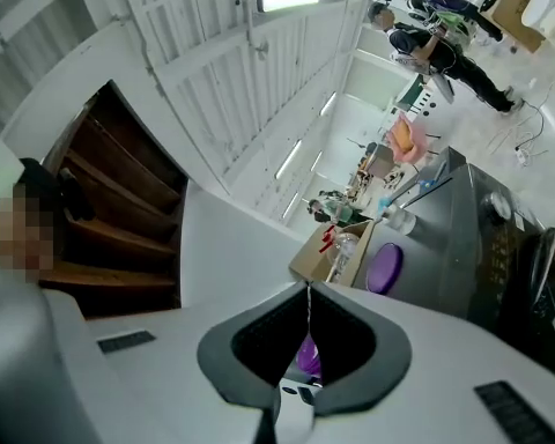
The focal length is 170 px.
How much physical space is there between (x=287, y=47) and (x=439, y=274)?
314.5 centimetres

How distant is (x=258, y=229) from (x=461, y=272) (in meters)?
1.622

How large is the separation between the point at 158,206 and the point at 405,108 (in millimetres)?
6275

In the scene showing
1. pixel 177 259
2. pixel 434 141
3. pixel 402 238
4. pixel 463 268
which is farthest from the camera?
pixel 434 141

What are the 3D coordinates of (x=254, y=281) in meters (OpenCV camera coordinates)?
(-0.209, 0.534, 1.575)

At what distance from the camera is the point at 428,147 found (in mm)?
2150

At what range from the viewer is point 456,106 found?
1.442 metres

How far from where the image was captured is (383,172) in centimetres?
401.4

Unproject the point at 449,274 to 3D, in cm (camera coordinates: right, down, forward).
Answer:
(29.4, 10.6, 21.6)

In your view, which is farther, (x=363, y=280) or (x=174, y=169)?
(x=174, y=169)

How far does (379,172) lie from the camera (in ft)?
13.504

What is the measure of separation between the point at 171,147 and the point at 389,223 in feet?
5.109

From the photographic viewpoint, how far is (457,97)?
1.320 metres

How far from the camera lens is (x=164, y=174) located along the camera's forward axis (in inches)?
61.05

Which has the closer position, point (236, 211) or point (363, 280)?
point (363, 280)

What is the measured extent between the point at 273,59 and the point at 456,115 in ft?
9.881

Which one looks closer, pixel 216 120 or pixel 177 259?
pixel 177 259

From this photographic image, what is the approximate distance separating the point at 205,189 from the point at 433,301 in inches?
81.55

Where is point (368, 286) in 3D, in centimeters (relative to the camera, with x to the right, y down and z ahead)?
(28.4, 21.7, 50.7)

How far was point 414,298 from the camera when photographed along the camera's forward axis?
28.7cm

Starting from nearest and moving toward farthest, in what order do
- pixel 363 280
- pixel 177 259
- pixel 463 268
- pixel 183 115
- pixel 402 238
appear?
pixel 463 268
pixel 402 238
pixel 363 280
pixel 183 115
pixel 177 259

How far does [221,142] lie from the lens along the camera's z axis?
6.931ft

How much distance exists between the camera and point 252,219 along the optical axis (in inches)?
70.01
